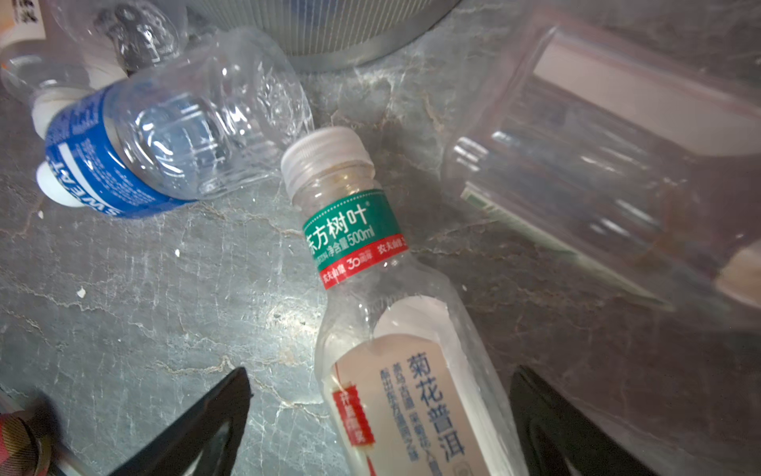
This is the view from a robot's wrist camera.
| the blue-labelled bottle @ (188, 131) in-plane TCP correction (centimeters) | left: 8 and up: 7 |
| the blue-labelled bottle @ (188, 131) forward distance from tips along the tool axis (centimeters) | 6 |
